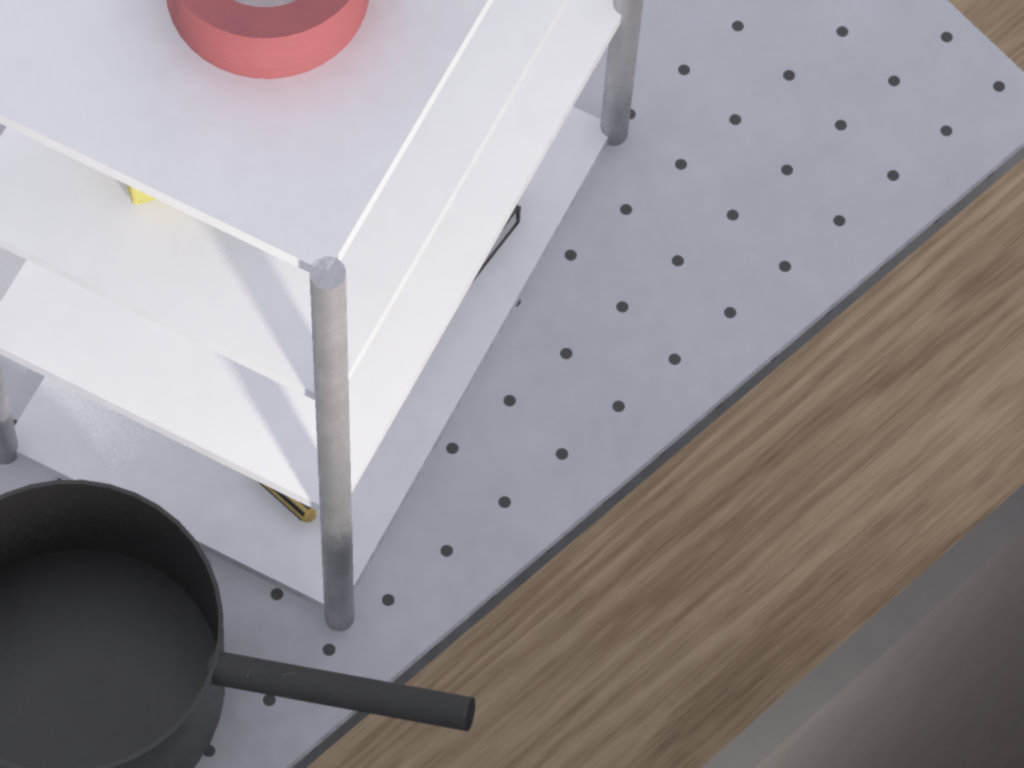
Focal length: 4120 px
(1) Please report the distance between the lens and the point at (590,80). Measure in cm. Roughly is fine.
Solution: 291 cm
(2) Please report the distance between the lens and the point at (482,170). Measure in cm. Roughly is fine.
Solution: 267 cm
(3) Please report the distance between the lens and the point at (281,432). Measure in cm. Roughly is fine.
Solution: 260 cm
